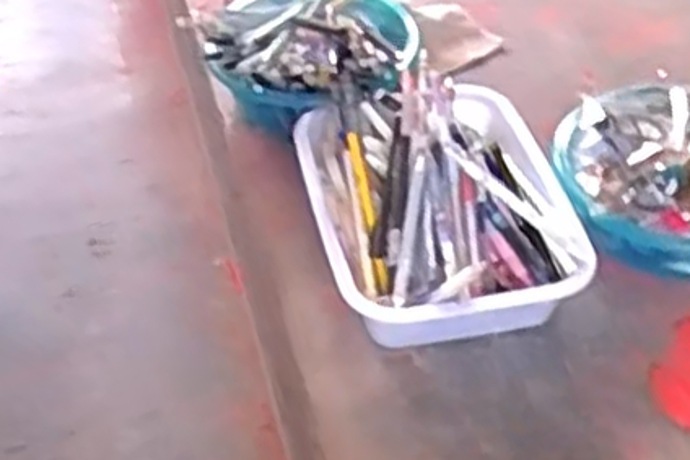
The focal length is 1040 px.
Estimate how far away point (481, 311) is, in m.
0.878
